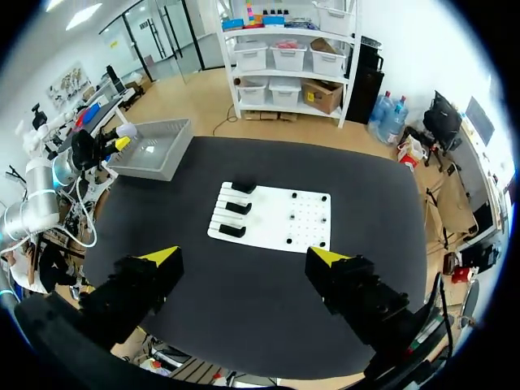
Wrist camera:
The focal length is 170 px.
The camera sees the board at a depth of 0.39 meters.
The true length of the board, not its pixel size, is 0.30 meters.
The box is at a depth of 0.62 meters.
